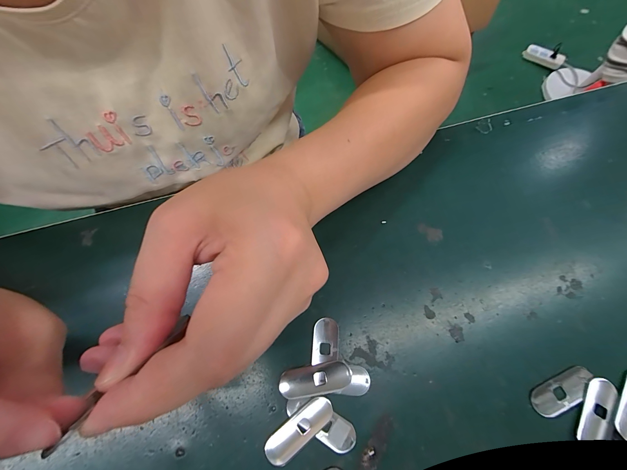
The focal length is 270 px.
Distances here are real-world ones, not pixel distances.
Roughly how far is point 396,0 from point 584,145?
0.245 m

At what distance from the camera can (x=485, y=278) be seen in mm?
225

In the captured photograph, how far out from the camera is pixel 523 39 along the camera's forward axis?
1.276m

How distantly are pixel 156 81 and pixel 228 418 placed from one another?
0.237m

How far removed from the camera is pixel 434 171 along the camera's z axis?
26.5 centimetres

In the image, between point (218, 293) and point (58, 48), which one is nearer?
point (218, 293)

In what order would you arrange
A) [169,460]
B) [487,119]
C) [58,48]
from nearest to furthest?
1. [58,48]
2. [169,460]
3. [487,119]

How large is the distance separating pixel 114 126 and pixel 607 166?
1.440ft

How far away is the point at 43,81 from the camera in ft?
0.548

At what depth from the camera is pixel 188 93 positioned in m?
0.187

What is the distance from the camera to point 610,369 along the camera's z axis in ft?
0.652

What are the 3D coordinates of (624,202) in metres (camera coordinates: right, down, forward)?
(0.282, -0.029, 0.248)

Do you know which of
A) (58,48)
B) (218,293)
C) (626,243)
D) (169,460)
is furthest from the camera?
(626,243)

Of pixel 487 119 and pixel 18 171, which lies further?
pixel 487 119

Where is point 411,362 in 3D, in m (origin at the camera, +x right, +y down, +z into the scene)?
(0.073, 0.095, 0.203)

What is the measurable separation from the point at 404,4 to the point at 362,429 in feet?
0.946

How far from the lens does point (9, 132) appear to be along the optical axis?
167mm

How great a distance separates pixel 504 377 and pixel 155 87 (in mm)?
321

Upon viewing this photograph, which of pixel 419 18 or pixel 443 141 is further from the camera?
pixel 443 141

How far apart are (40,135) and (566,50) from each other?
184.6cm

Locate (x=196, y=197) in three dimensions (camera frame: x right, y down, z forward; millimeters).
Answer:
(-46, -14, 107)

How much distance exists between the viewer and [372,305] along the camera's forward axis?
0.716 ft

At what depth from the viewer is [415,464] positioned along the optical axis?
18.0cm
